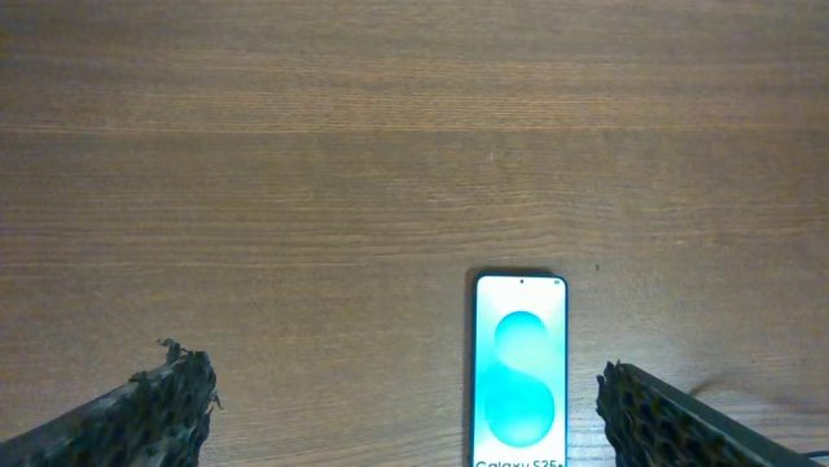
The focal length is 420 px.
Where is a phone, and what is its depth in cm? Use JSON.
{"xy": [520, 300], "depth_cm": 33.0}
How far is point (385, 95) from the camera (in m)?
0.34
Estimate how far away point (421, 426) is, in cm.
32.0
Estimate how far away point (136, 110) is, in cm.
31.9
